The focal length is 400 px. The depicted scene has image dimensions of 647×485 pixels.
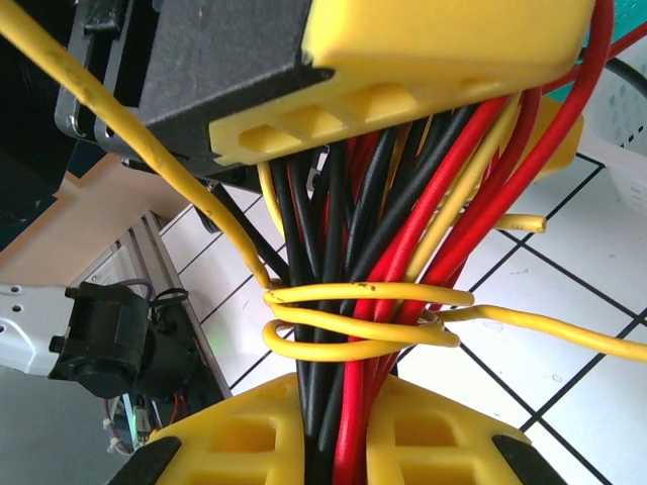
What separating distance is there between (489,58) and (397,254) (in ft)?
0.099

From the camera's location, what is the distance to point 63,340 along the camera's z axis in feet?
1.036

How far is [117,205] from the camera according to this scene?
0.631 meters

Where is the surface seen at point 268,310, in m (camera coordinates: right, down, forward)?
(-0.060, 0.070, 0.438)

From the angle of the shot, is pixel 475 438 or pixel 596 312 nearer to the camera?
pixel 475 438

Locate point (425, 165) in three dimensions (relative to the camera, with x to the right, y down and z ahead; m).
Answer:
(0.016, -0.013, 0.063)

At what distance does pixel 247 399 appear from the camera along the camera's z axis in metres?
0.076

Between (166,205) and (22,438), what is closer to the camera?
(22,438)

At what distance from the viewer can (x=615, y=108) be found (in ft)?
0.902

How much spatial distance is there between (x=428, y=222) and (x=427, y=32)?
28mm

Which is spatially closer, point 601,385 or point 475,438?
point 475,438

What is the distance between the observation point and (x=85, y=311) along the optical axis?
0.335 meters

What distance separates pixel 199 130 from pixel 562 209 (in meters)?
0.359

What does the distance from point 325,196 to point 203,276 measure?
0.468 metres

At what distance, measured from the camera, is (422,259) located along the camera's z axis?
0.065 metres

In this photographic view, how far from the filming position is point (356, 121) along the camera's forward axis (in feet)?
0.201

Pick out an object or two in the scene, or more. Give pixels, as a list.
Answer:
- wires (404, 212)

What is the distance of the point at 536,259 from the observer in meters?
0.332
